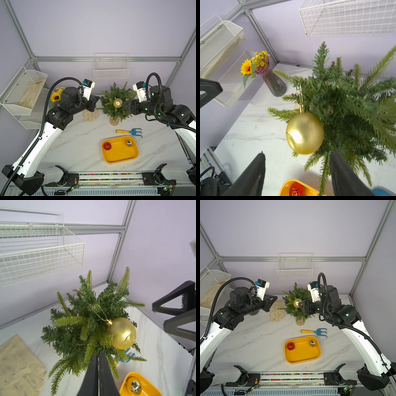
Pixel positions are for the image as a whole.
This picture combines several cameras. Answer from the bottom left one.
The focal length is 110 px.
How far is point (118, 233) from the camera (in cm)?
73.1
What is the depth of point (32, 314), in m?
0.598
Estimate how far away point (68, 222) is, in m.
0.466
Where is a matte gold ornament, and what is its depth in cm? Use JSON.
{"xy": [122, 333], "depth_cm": 20.0}
